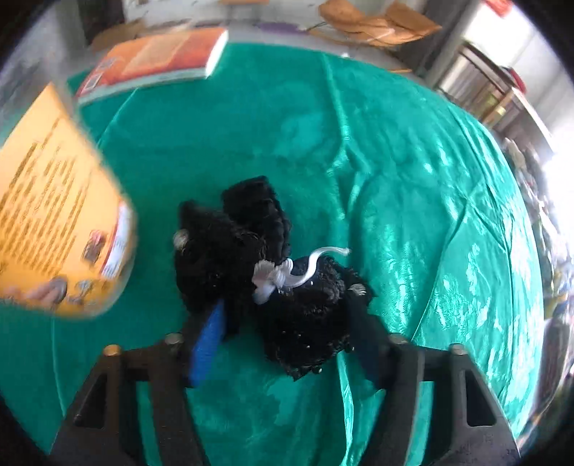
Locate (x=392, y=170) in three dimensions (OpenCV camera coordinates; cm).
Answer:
(9.8, -5.8, 18.6)

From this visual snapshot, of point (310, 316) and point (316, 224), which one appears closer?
point (310, 316)

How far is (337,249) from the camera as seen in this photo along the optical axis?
0.14 metres

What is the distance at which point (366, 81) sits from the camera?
25.1 cm

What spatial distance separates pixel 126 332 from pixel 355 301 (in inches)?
5.50

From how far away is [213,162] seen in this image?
0.16 m

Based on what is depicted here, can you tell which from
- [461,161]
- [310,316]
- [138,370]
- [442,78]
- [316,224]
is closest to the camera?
[138,370]

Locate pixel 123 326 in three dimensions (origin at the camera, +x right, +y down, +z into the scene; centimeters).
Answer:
(-10.6, 6.0, 10.6)

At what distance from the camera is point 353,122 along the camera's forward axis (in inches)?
8.01

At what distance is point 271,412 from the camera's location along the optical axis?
103 millimetres

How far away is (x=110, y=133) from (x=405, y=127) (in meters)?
0.33

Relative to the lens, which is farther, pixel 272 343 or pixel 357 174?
pixel 357 174

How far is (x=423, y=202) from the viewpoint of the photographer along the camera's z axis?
18.0 cm

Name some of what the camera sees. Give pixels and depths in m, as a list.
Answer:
- soft black toy [264,273]: 0.102 m

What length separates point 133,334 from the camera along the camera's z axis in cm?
10.6

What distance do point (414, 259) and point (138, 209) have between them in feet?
0.70

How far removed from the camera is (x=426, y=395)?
0.12m

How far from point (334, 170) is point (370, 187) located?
0.03 metres
